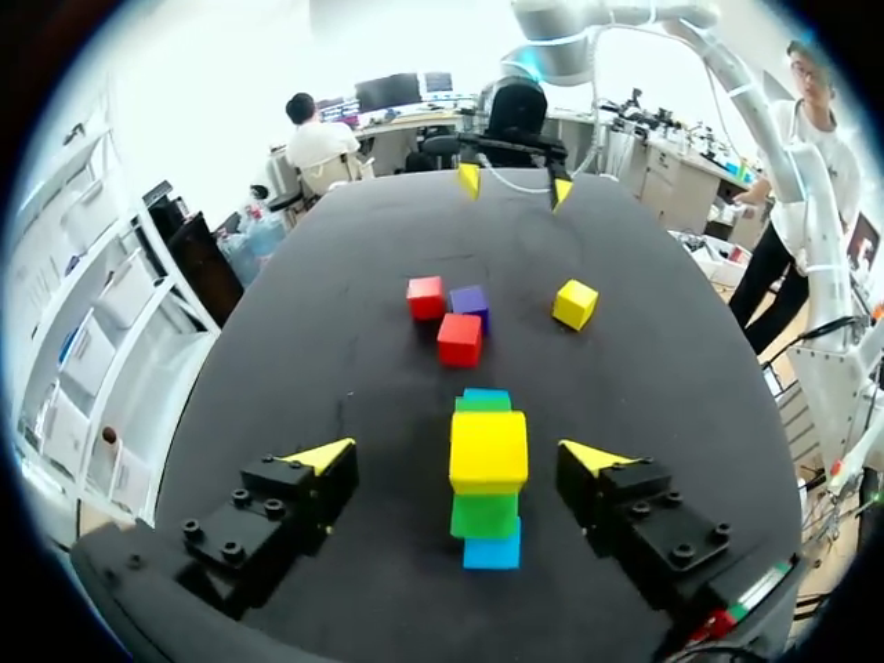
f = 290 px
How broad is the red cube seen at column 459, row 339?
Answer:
Approx. 1.3 inches
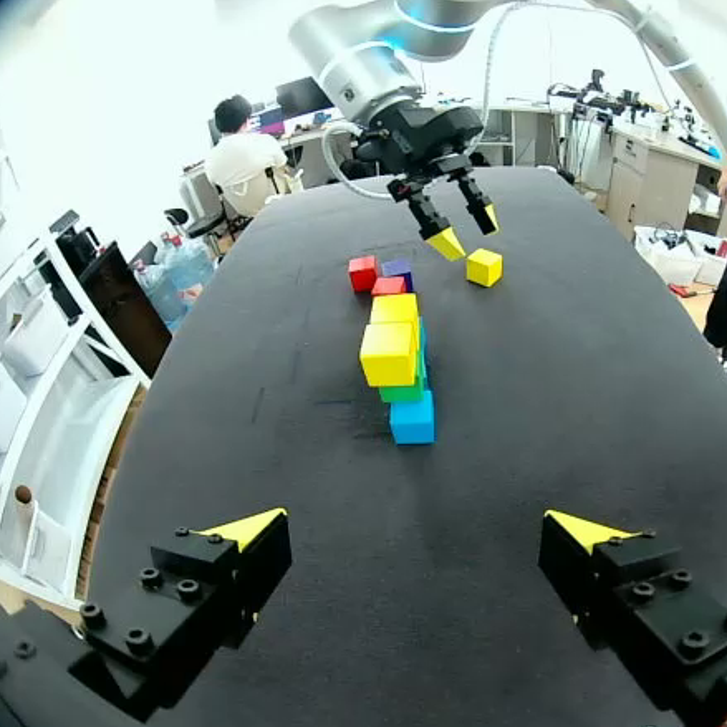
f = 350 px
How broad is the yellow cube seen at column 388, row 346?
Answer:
Approx. 1.3 inches
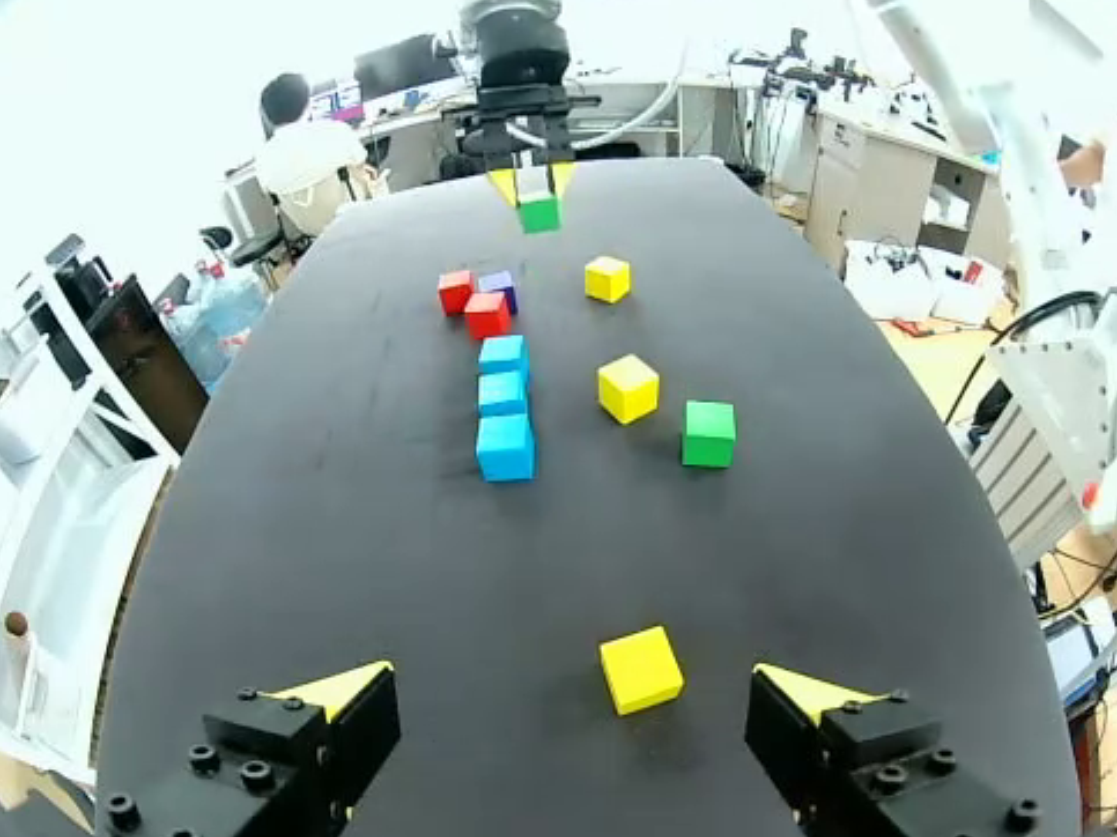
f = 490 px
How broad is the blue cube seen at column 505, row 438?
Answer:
Approx. 1.3 inches
